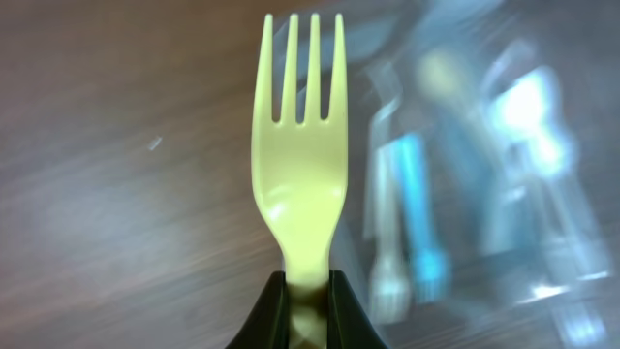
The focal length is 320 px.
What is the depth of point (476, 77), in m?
0.315
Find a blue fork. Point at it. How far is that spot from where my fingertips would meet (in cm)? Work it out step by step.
Where the fingertips would meet: at (306, 286), depth ≈ 9.5 cm
Blue fork: at (429, 260), depth ≈ 29.7 cm
Ahead = object depth − fingertip depth = 29.7 − 9.5 = 20.2 cm
Right of the fingertips ≈ 11.5 cm
Down from the fingertips ≈ 4.7 cm
Total distance = √(ahead² + right² + down²) = √(20.2² + 11.5² + 4.7²) = 23.7 cm
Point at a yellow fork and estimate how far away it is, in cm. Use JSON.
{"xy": [315, 188], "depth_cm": 9.5}
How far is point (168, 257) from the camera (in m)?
0.289
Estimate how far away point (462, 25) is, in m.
0.319
